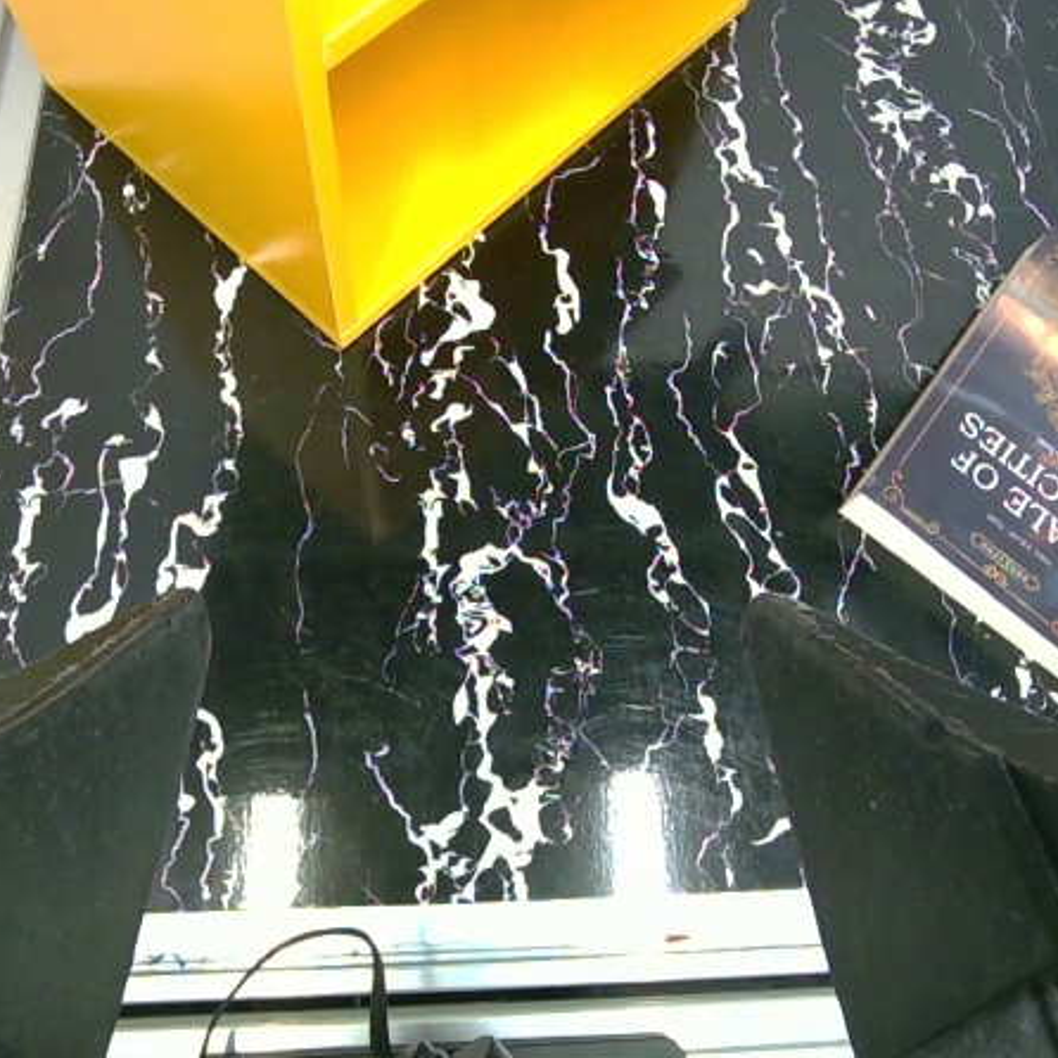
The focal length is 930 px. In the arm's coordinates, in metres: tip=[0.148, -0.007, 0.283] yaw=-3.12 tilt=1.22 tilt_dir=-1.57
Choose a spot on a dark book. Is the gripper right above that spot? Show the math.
Dark book: pixel (1049, 482)
Spot straight below the gripper: (451, 760)
Gap right in the image ≈ 0.291 m
Gap up in the image ≈ 0.133 m
Image right, in the arm's axes = (cos(yaw), sin(yaw)) = (cos(-3.12), sin(-3.12)) = (-1.000, -0.022)
Image up, in the arm's axes = (-sin(yaw), cos(yaw)) = (0.022, -1.000)
Move = gap right * image right + gap up * image up = 0.291 * (-1.000, -0.022) + 0.133 * (0.022, -1.000) = (-0.288, -0.139) m
Target = tip + move = (0.148, -0.007) + (-0.288, -0.139) = (-0.140, -0.146) m
Length of the move = sqrt((-0.288)^2 + (-0.139)^2) = 0.320 m
Lined up (within 0.02 m)? 0.320 >= 0.02, so no
